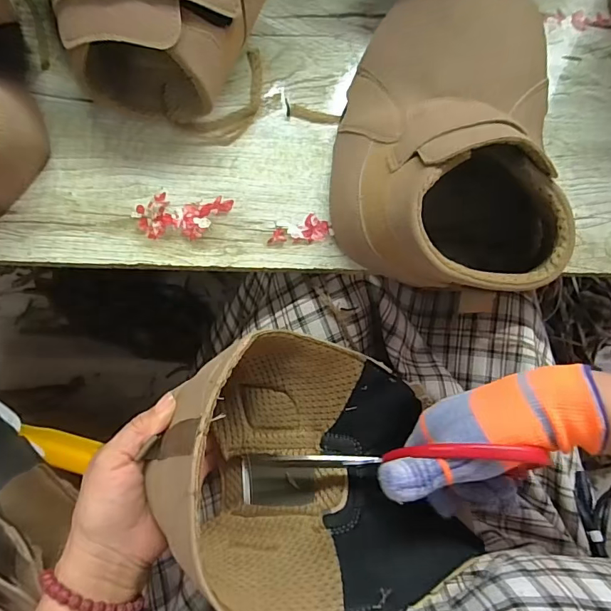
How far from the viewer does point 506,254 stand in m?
0.35

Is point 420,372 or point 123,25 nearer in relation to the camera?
point 123,25

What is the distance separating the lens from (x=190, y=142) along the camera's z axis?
361mm

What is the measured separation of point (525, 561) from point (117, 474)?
0.25m

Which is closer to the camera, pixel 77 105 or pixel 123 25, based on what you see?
pixel 123 25

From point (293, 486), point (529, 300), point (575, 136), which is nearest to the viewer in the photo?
point (293, 486)

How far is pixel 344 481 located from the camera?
12.50 inches

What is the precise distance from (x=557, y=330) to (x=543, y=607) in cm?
72.6

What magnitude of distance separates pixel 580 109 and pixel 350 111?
19.5cm

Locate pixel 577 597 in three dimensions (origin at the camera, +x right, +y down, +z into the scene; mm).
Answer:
(129, 138, 198)

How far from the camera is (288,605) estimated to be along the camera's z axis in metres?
0.24

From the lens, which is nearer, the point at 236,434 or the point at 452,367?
the point at 236,434

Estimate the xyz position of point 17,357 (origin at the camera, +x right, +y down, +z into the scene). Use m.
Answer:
(-0.545, 0.101, 0.875)

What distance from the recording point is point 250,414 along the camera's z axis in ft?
1.10

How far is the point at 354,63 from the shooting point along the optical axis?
36.7cm

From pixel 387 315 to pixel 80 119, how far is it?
0.29 meters

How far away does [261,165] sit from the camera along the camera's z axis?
35.9 cm

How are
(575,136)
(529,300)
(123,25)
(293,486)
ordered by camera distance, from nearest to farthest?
(123,25), (293,486), (575,136), (529,300)

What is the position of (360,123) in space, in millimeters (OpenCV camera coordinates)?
(43, -136, 340)

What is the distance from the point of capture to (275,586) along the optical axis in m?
0.26

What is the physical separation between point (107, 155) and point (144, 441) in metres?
0.22

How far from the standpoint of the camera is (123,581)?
0.29 m

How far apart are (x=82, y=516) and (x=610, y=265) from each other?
1.402 ft
